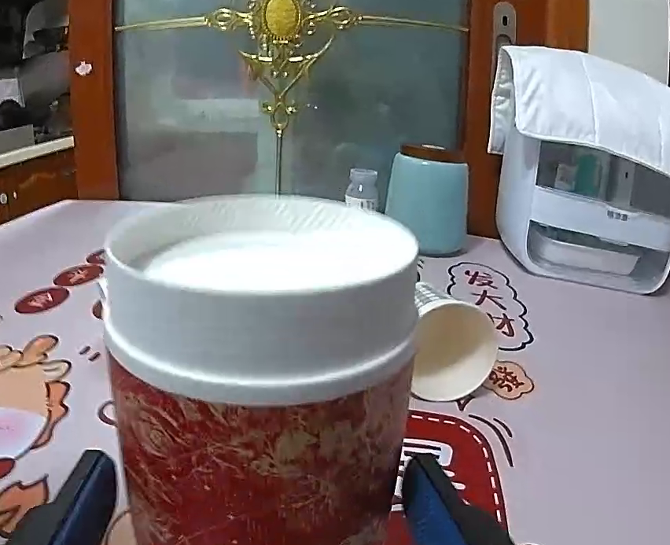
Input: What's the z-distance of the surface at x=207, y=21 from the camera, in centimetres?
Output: It's 74.4 cm away.
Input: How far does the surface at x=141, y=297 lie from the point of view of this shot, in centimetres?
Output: Close to 7.4 cm.
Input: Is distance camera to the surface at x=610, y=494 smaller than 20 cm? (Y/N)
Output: N
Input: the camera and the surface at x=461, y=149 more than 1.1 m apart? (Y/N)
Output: N
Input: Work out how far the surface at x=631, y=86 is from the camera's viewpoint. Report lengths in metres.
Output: Roughly 0.521 m from the viewpoint.
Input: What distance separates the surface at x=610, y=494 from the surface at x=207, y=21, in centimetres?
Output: Looks like 85.1 cm.
